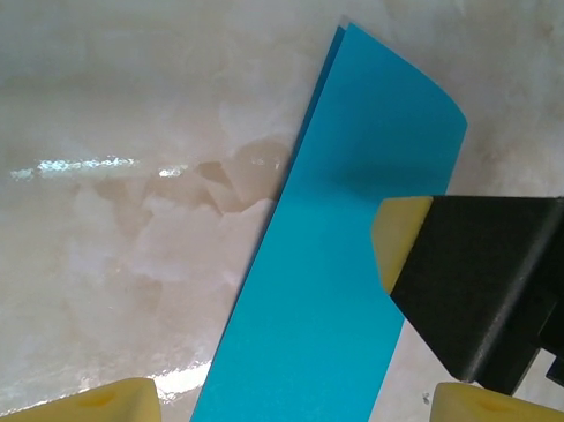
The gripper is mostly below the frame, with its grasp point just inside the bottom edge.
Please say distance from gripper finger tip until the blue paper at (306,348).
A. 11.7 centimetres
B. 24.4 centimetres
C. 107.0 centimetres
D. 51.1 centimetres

A

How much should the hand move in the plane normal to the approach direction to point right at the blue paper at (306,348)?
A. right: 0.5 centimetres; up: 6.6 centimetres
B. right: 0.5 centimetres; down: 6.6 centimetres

B

